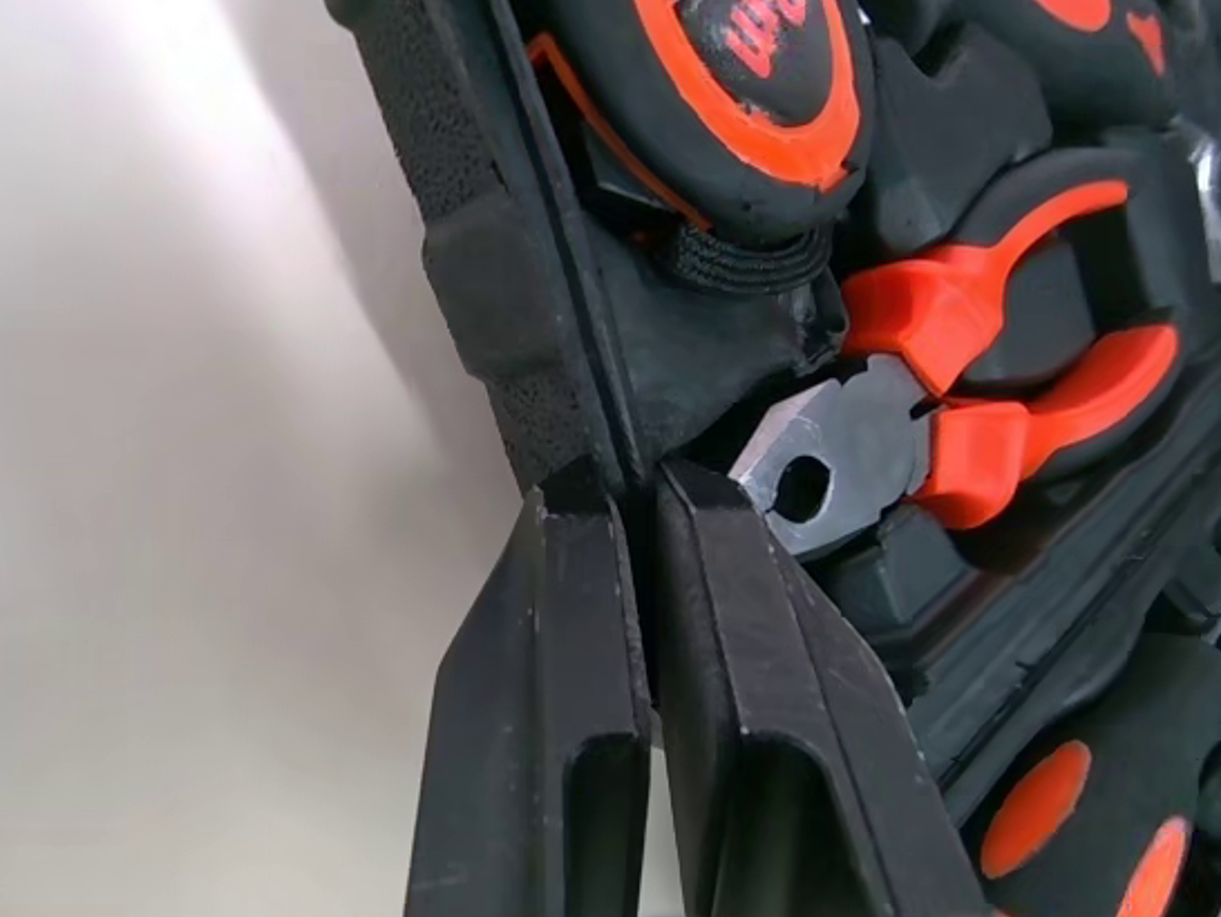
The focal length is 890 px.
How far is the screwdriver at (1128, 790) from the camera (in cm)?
12.4
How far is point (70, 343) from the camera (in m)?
0.105
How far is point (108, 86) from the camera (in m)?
0.111
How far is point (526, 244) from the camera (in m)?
0.090
